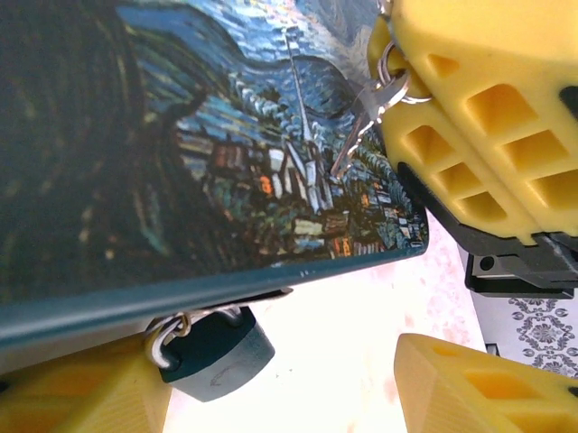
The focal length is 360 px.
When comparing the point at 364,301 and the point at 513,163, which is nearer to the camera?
the point at 513,163

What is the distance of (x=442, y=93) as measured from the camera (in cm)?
7.5

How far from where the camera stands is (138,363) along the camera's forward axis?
7.3 centimetres

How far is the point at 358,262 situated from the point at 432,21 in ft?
0.168

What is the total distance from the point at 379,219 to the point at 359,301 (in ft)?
0.518

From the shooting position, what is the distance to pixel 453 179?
0.094 meters

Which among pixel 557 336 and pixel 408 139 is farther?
pixel 557 336

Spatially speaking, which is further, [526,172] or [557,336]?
[557,336]

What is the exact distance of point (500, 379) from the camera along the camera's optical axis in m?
0.071

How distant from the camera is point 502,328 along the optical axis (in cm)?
56.2

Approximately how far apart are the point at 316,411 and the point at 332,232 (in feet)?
0.444

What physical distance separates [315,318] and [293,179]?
0.138 m

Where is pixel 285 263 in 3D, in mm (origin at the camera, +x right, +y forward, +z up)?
(0, 58, -7)

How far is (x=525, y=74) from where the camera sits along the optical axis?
0.063 m

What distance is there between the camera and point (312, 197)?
2.69 inches

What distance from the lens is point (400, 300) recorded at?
0.950ft

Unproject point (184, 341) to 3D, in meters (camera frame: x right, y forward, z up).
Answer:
(-0.024, 0.087, -0.030)

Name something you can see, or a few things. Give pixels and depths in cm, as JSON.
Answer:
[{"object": "small blue-teal padlock", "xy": [217, 354], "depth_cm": 8.6}, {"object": "night-sky tin box", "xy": [181, 162], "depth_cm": 4.7}, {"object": "key", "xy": [359, 126], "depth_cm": 8.2}]
